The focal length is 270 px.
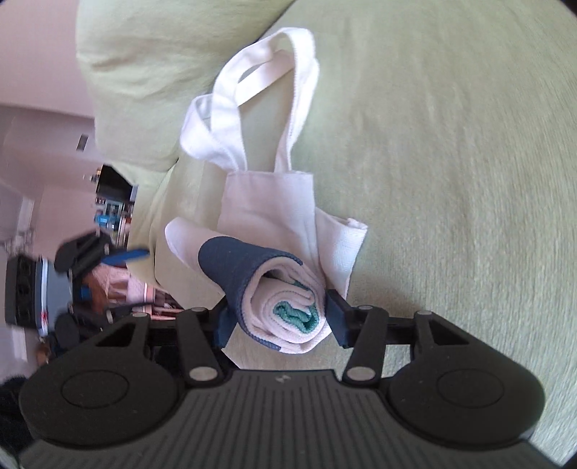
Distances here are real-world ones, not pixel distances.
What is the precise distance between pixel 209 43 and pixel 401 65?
51.2 centimetres

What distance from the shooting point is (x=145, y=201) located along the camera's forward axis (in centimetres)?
115.1

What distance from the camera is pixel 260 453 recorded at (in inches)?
1.29

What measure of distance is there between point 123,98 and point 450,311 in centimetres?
87.6

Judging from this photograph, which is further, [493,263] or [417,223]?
[417,223]

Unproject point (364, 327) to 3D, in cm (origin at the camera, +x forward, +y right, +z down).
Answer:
(7.6, 2.5, 2.9)

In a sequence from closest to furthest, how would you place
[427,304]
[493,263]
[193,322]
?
[193,322] < [493,263] < [427,304]

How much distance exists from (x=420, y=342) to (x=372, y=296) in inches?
3.97

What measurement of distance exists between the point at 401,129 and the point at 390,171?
2.9 centimetres

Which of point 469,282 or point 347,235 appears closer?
point 469,282

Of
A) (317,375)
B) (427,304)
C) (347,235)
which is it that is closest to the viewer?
(317,375)

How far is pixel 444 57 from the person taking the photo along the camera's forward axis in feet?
0.400

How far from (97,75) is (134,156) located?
1.589 ft

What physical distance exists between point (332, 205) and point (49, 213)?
4152 mm

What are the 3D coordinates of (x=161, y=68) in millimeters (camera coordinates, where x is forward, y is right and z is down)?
(538, -302, -409)

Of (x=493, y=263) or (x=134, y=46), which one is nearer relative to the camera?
(x=493, y=263)

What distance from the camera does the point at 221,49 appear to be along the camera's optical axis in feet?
1.655

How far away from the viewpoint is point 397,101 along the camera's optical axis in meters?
0.155

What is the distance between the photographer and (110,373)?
46mm

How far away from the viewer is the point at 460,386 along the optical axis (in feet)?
0.137

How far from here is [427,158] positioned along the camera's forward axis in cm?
13.7

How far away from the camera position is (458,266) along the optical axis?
118 mm

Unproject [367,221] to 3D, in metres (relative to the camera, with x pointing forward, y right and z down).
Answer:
(0.173, 0.057, -0.006)
